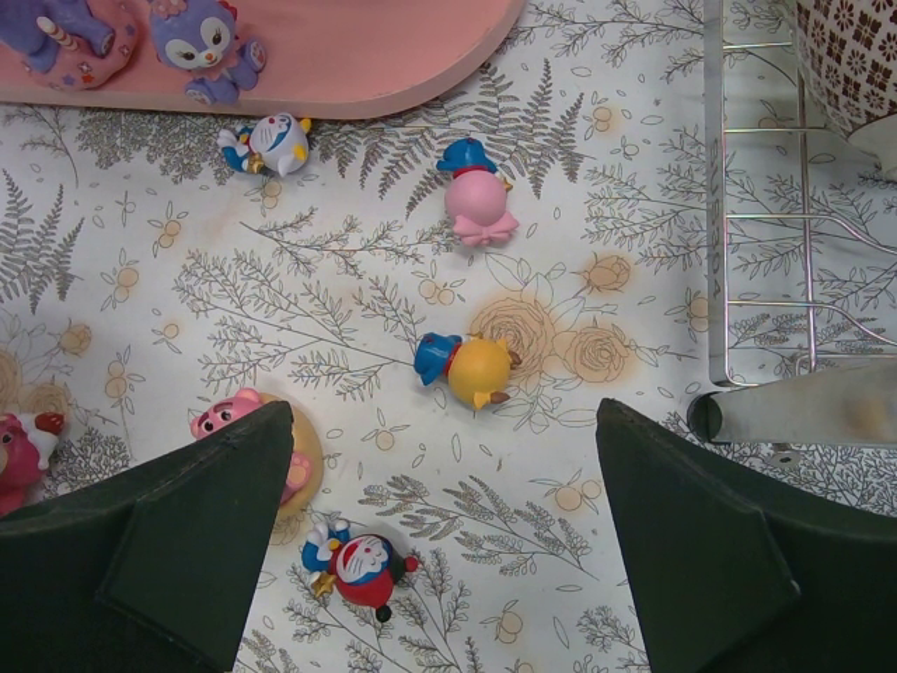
<question>Suppose you tipped the photo onto its side so its top edge faced right. Which of the pink toy seen at x=30, y=435 or the blue hat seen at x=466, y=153 would sit nearer the left edge?</question>
<answer>the pink toy</answer>
<question>When the blue hat is pulled away from the pink toy seen at x=30, y=435, which side of the blue hat goes first, left or right?</question>
<answer>right</answer>
<question>In a coordinate system for this image where y increases upward, would the blue hat get a higher y value than the pink toy seen at x=30, y=435?</question>
<answer>yes</answer>
<question>From the camera's viewpoint, would 'go right of the pink toy seen at x=30, y=435' be a good hint for finding the blue hat?</question>
<answer>yes</answer>
